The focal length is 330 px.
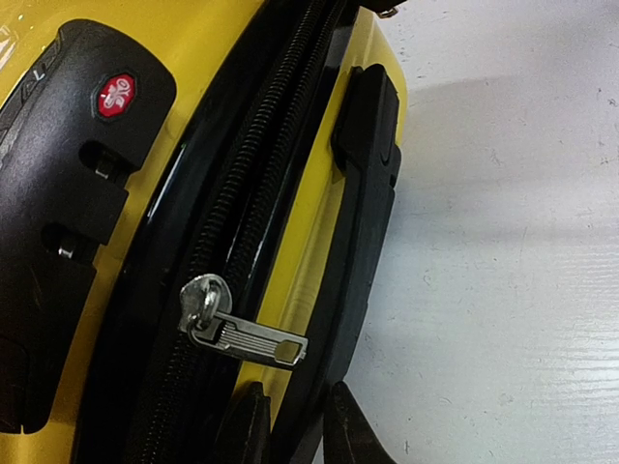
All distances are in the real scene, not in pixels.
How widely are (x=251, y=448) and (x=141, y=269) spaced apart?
0.048 m

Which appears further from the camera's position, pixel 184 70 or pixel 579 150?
pixel 579 150

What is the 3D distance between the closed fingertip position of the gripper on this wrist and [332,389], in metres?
0.011

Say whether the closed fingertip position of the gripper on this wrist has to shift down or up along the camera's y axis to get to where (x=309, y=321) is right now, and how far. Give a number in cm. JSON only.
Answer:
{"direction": "up", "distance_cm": 2.3}

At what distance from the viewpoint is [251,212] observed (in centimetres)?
8.4

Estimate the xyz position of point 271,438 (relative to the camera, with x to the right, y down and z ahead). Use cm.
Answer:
(-0.9, 6.6, 8.9)

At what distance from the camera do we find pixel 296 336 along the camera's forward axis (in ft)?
0.283

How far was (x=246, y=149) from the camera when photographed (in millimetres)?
86

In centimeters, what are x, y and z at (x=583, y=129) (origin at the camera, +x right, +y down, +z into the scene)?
(16.9, -5.9, 14.2)

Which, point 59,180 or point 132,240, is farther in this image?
point 132,240

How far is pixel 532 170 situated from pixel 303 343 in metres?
0.162

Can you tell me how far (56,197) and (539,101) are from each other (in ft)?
0.794

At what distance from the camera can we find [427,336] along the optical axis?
158 mm

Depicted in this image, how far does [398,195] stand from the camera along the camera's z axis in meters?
0.204

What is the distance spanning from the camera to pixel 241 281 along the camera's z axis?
0.262 feet

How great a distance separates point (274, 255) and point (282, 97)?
0.047m

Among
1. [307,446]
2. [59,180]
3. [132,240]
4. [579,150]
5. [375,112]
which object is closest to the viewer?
[59,180]

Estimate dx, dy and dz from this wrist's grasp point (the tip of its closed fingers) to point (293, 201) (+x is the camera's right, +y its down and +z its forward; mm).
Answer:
(-1, -60, 5)

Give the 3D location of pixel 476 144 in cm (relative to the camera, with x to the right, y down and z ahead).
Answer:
(11.0, -5.2, 18.4)

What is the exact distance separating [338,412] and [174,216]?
6.3 centimetres

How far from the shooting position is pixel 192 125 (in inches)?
3.06

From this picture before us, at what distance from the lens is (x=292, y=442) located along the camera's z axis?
0.087 m

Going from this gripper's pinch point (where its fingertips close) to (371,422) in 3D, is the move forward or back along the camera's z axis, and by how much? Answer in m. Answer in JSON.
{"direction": "forward", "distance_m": 0.061}

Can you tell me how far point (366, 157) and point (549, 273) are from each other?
0.113 metres

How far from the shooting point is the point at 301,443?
0.088 m

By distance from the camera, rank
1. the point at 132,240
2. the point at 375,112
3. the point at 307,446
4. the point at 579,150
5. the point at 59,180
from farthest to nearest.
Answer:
the point at 579,150 → the point at 375,112 → the point at 307,446 → the point at 132,240 → the point at 59,180
